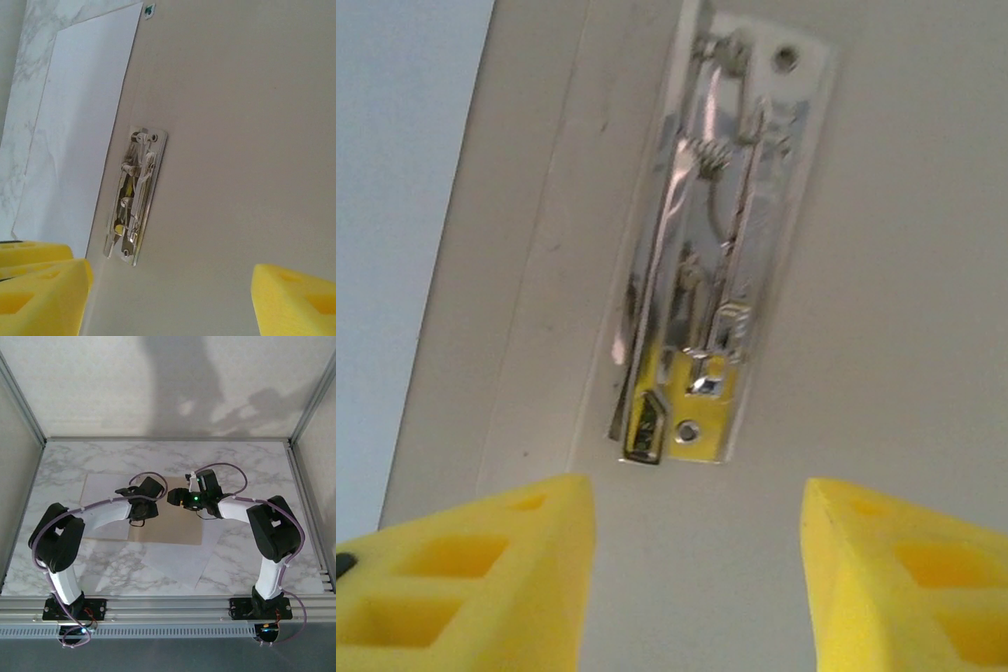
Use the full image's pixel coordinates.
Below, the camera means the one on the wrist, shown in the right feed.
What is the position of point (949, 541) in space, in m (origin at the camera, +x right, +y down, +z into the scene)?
(0.035, 0.026, 0.068)

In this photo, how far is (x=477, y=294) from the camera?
0.404 feet

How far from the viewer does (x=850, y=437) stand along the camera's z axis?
134 millimetres

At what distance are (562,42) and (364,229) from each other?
59 mm

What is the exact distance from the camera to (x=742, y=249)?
12.6 centimetres

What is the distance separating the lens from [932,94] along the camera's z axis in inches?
5.01

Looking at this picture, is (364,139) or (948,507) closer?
(364,139)

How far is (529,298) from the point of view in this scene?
0.407 feet

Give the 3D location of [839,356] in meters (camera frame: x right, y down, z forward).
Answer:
(0.041, 0.005, 0.131)

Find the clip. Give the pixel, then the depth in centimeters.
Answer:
(703, 253), 12.5 centimeters

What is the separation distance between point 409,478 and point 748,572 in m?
0.08

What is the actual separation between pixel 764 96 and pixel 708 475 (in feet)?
0.29

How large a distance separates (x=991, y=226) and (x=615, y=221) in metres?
0.09

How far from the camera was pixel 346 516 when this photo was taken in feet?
0.41

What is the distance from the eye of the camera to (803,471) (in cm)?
13.3

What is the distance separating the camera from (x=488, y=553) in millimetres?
72
